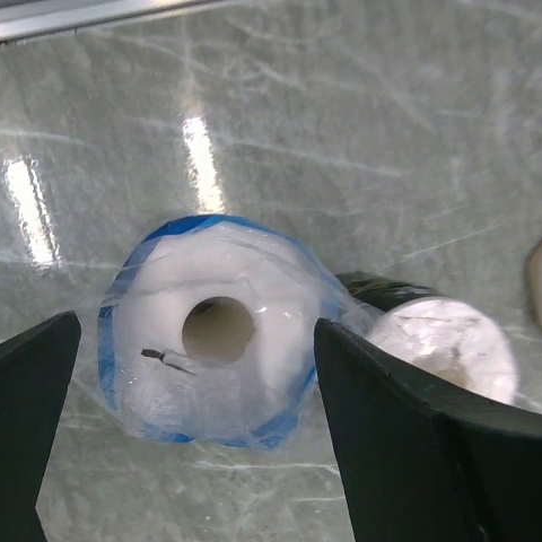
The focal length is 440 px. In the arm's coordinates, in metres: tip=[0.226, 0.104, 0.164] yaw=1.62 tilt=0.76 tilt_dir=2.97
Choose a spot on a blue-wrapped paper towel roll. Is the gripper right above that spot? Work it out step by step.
Blue-wrapped paper towel roll: pixel (215, 304)
Where the gripper would land: (176, 297)
Error right in the image ~ 0.020 m
Error up in the image ~ -0.006 m
Image right, in the arm's axes = (cos(yaw), sin(yaw)) = (cos(1.62), sin(1.62)) = (-0.049, 0.999)
Image up, in the arm's axes = (-sin(yaw), cos(yaw)) = (-0.999, -0.049)
Move = error right * image right + error up * image up = 0.020 * (-0.049, 0.999) + (-0.006) * (-0.999, -0.049) = (0.005, 0.020) m
Goal = tip + move = (0.226, 0.104) + (0.005, 0.020) = (0.231, 0.124) m
Distance to move = sqrt(0.005**2 + 0.020**2) = 0.021 m
Lined up (within 0.02 m)? 0.021 >= 0.02, so no
